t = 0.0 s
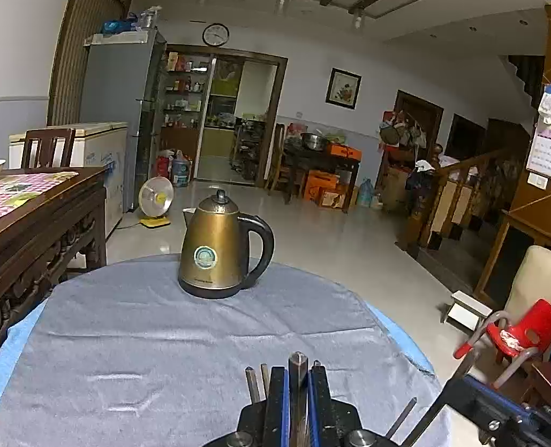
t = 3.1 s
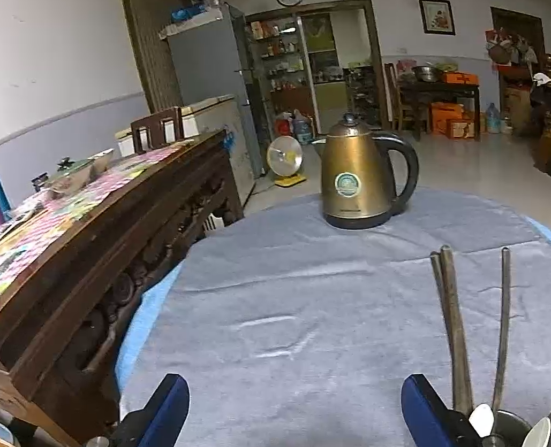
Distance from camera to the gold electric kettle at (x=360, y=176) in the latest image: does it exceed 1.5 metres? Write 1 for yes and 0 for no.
0
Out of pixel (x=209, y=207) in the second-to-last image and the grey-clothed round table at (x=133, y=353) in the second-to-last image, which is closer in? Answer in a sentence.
I'd say the grey-clothed round table at (x=133, y=353) in the second-to-last image.
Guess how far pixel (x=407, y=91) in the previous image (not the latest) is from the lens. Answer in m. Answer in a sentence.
Pixel (x=407, y=91) in the previous image (not the latest) sits about 4.81 metres away.
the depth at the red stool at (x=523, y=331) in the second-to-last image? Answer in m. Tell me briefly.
About 1.37 metres from the camera.
